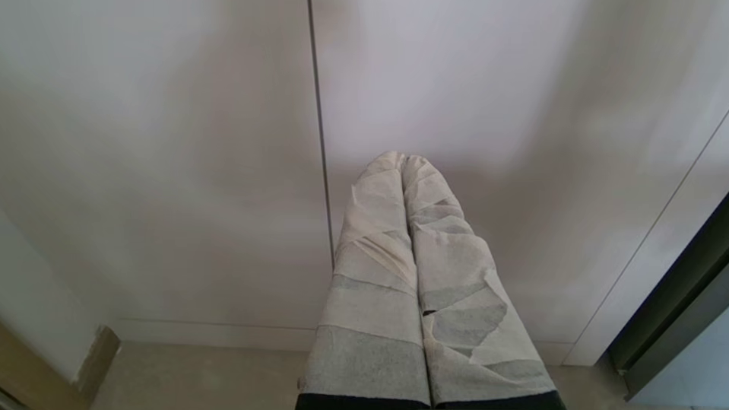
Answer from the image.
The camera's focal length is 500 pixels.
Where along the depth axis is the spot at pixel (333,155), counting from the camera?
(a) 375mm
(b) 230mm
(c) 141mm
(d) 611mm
d
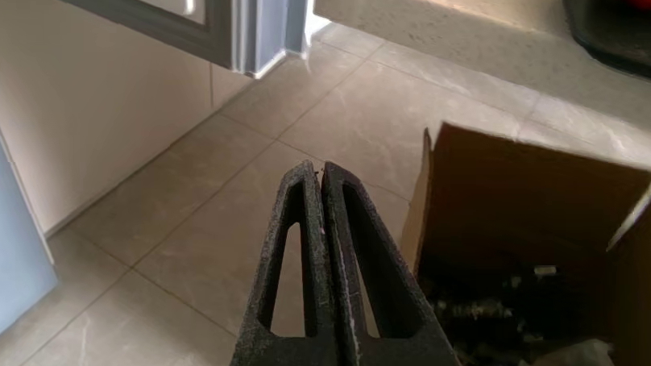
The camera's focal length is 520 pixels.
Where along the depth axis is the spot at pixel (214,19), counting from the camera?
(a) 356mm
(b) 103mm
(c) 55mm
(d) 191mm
a
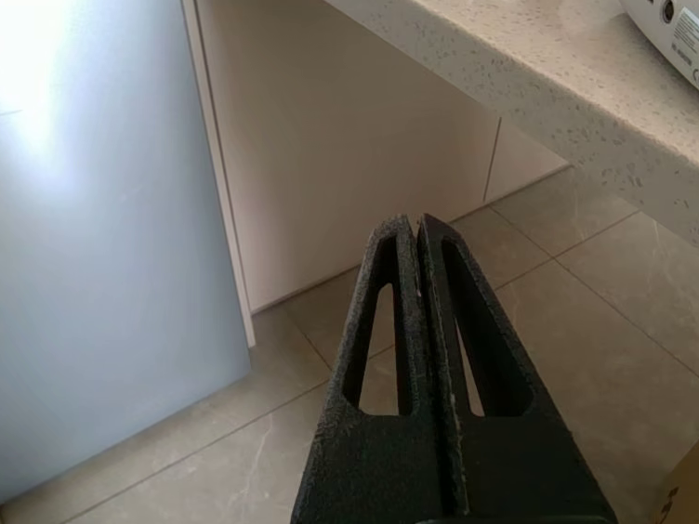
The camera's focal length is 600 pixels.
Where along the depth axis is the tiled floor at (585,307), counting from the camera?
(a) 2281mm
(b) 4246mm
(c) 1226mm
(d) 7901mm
c
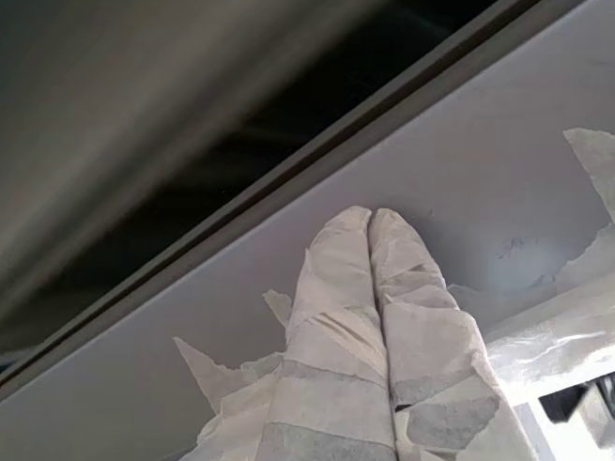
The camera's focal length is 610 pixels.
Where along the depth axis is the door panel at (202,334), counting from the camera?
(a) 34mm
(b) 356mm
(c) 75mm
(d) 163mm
d
